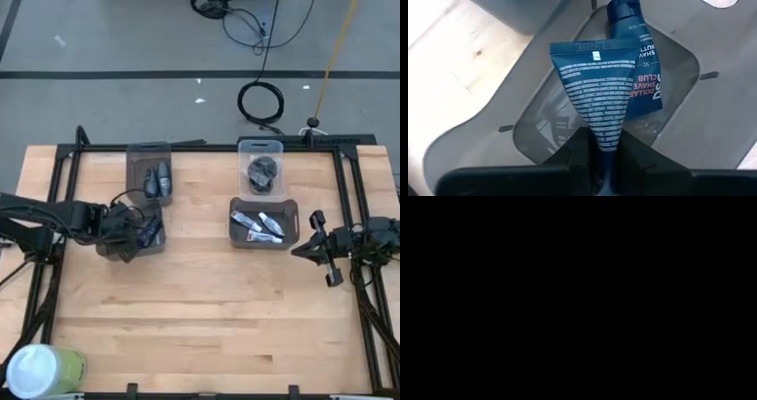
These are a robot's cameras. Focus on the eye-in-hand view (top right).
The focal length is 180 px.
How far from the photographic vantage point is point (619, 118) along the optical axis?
80mm

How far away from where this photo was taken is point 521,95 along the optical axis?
0.185 meters

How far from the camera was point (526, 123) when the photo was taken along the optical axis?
18.2 cm

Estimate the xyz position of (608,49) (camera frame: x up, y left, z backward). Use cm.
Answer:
(2.3, -1.1, -8.0)

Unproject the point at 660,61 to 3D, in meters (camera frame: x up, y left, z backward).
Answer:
(0.038, -0.076, -0.173)

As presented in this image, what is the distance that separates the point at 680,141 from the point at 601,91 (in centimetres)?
13.7

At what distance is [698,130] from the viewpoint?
17.2 centimetres

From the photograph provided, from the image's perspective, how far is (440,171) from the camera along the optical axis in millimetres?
188

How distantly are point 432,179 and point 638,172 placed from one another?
0.229 m

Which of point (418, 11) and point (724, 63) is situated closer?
point (724, 63)

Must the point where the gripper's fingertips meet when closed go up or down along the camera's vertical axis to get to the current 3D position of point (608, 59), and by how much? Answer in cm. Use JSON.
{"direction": "up", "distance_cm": 3.7}

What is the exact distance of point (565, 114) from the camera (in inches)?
6.94

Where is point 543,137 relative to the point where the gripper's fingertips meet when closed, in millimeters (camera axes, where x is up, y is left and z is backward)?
(-18, 51, -68)

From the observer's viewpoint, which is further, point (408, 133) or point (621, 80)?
point (408, 133)

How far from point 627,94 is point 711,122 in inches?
5.59

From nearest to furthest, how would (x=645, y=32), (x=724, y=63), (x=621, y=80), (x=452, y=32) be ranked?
(x=621, y=80), (x=645, y=32), (x=724, y=63), (x=452, y=32)

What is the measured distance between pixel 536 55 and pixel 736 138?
8.49 inches

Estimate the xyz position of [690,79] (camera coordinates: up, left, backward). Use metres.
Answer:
(0.021, -0.105, -0.173)

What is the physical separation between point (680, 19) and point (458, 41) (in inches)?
9.24

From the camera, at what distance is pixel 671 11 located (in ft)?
0.574

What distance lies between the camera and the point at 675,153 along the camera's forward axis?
0.570ft

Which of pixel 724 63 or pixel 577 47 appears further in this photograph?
pixel 724 63

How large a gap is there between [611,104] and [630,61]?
0.021 meters

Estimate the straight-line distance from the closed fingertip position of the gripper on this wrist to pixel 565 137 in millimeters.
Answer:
73

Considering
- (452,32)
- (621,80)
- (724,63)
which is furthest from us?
(452,32)

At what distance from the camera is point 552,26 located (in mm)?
183

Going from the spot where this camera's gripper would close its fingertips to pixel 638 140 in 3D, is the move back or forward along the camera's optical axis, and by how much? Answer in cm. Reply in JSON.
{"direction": "back", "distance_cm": 2.7}
